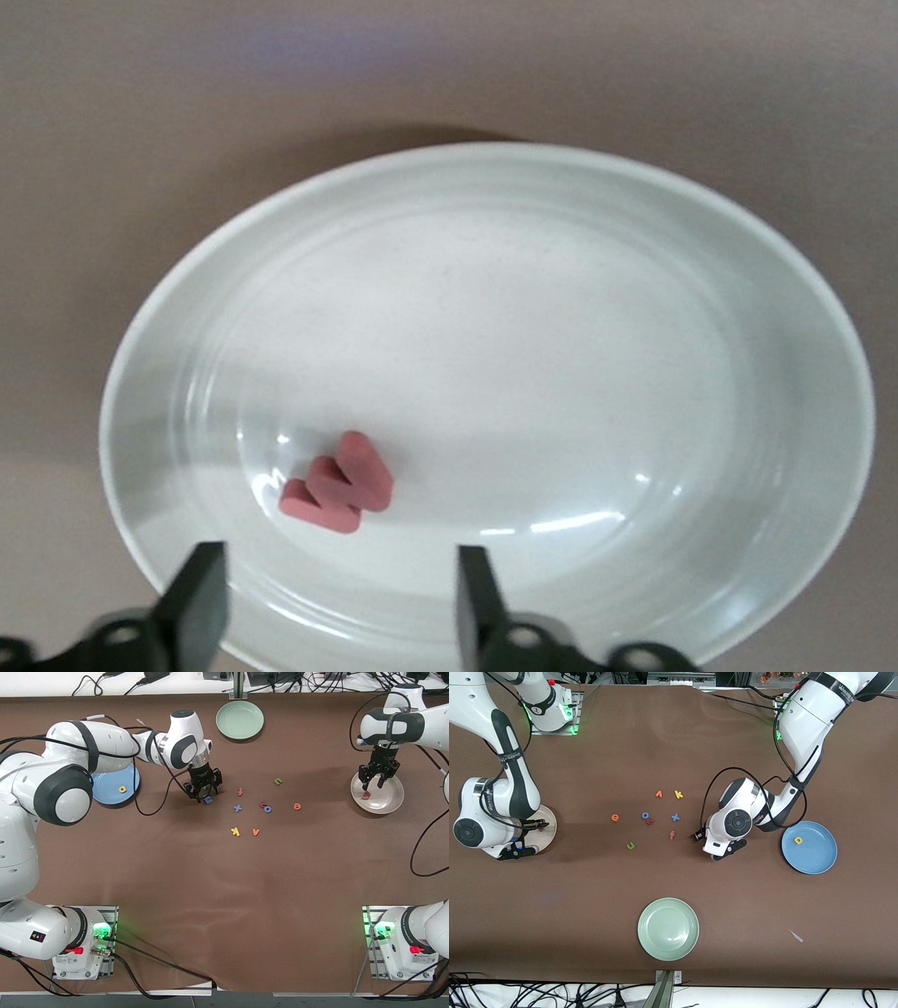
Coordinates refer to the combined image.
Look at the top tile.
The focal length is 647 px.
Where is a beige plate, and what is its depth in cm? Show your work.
Pixel: (519, 325)
Opposite edges: (107, 499), (860, 344)
Size in pixels = √((860 − 107)² + (499 − 344)²) = 769 px
True size ≈ 18.7 cm
Depth = focal length × true size / size in pixels = 647 × 18.7 / 769 = 15.7 cm
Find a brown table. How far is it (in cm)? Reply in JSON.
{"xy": [2, 142], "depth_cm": 15.1}
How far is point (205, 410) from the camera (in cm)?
17.9
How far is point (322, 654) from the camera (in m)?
0.22
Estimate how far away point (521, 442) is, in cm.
18.6
